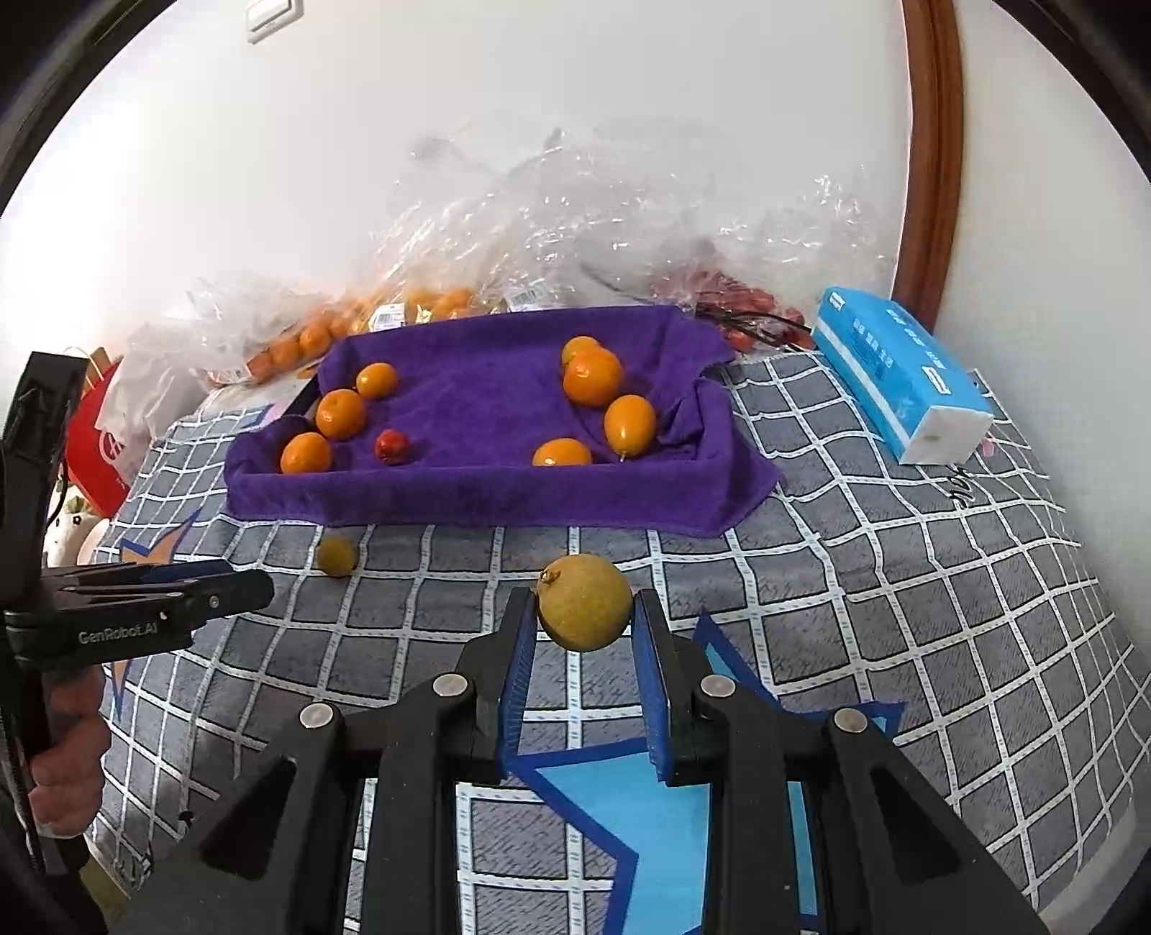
If a sideways scanning beam hits the blue tissue pack after the yellow fruit at (585, 595), is it travelling toward the right or left?
=> right
Would the yellow fruit at (585, 595) need a longer hook than the blue tissue pack to pull it in to the camera?
=> no
If the camera image is displayed rotated a half-turn, which side, right or left, would the yellow fruit at (585, 595) be on relative to the blue tissue pack?
=> right
Compared with the yellow fruit at (585, 595), does the blue tissue pack need the focus ring turned more toward minimum focus?
=> no
